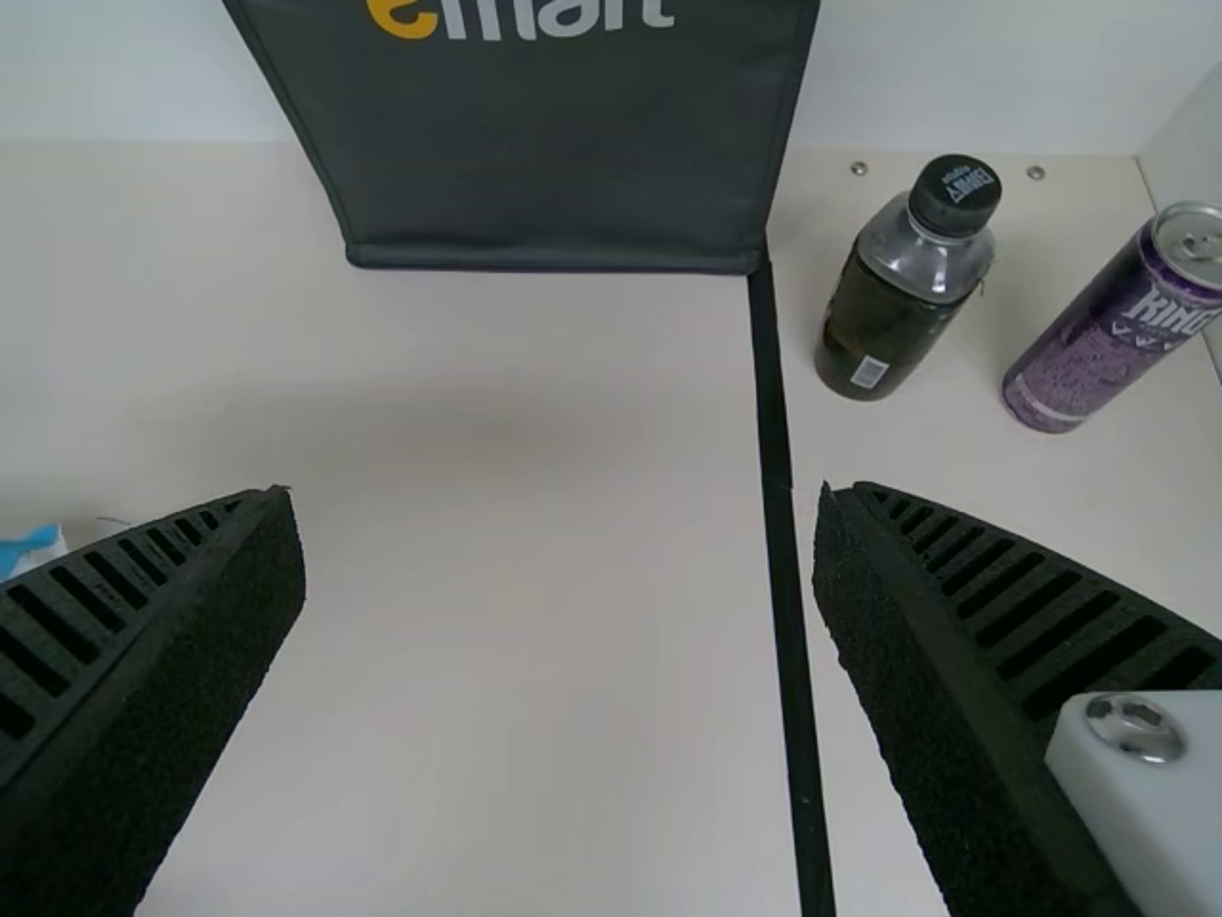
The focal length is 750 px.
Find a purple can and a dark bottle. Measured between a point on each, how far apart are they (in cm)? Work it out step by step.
Purple can: at (1119, 323), depth: about 39.4 cm
Dark bottle: at (905, 287), depth: about 39.4 cm
Difference in the image plane: about 11.6 cm
Depth difference = 39.4 - 39.4 = 0.0 cm
Distance = sqrt(difference in the image plane^2 + depth difference^2) = sqrt(11.6^2 + 0.0^2) = 11.6 cm
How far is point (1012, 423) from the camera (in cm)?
49.8
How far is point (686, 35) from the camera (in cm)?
38.6
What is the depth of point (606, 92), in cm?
41.7
